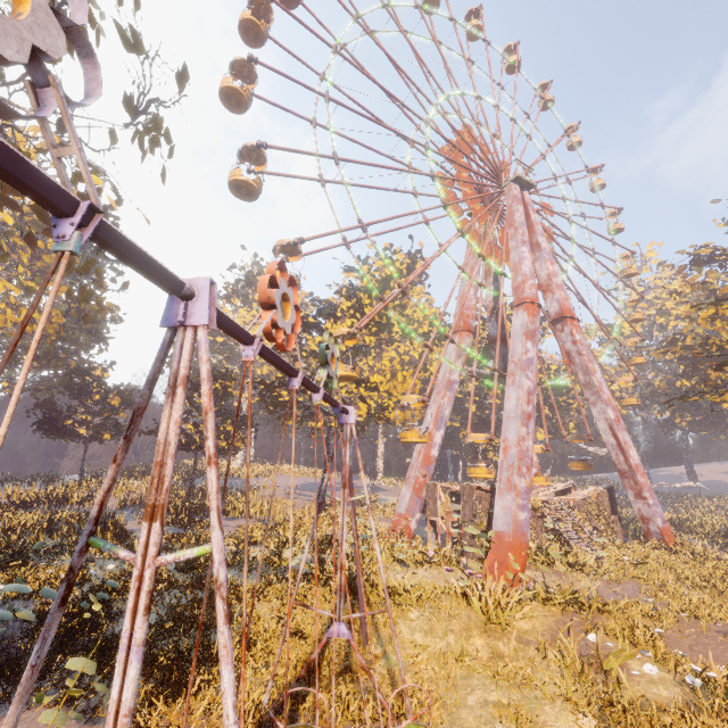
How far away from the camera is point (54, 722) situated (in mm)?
5156

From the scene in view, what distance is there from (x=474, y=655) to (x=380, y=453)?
173ft

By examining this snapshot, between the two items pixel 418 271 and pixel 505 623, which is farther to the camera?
pixel 418 271

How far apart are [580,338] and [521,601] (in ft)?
61.3

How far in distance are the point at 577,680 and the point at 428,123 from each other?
101ft

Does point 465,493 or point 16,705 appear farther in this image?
point 465,493

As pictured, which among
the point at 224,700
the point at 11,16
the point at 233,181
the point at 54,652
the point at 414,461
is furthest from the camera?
the point at 414,461

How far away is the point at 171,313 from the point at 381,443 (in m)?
61.5

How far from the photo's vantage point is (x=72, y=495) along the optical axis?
97.9ft

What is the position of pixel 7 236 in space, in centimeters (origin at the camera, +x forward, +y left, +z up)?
(1739, 1704, 611)

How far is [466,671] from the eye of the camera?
905cm

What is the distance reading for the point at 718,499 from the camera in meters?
52.9

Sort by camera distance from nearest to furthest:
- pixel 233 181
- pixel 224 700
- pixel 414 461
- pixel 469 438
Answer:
pixel 224 700
pixel 233 181
pixel 469 438
pixel 414 461

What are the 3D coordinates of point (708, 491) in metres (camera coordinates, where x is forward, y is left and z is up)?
(66.12, -62.51, -23.25)

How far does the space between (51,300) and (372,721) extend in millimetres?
9108

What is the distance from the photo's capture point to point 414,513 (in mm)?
23484

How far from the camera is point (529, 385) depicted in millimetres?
20578

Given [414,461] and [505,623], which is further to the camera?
[414,461]

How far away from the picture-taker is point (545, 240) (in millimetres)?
27797

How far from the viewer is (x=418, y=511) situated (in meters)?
23.7

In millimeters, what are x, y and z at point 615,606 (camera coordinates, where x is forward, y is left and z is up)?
(11508, -7966, -7678)

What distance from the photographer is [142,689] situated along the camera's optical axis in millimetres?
8664

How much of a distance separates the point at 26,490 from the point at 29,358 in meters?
40.8
